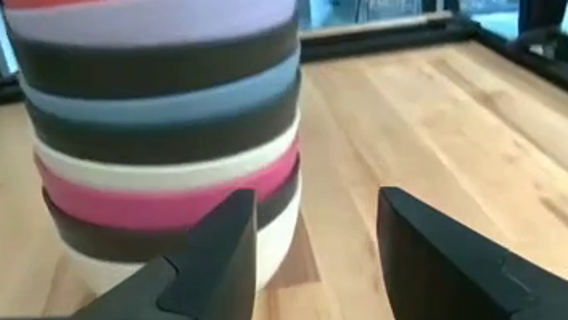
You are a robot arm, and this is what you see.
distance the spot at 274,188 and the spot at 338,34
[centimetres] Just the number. 59.6
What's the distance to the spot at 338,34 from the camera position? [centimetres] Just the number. 81.7
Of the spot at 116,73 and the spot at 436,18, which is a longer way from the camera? spot at 436,18
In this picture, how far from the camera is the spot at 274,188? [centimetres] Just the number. 26.9
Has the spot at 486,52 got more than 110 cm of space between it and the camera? No.
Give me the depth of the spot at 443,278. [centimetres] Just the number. 7.5
